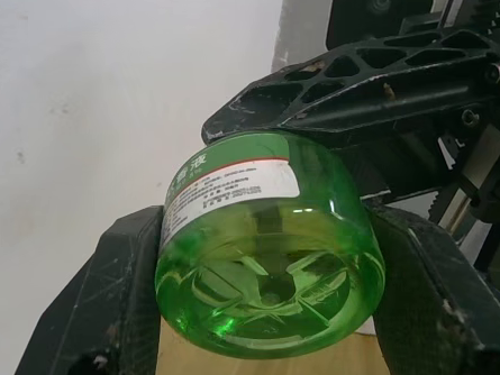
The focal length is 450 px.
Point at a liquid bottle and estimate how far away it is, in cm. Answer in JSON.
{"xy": [269, 271], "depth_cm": 7.6}
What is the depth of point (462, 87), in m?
0.105
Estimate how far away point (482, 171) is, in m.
0.111
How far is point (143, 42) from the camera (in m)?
0.285
